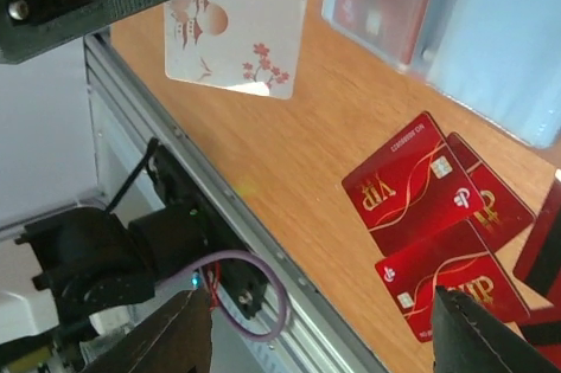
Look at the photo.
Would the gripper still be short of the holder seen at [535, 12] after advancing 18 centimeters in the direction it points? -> No.
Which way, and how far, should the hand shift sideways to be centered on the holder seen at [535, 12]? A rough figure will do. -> 8 centimeters to the right.
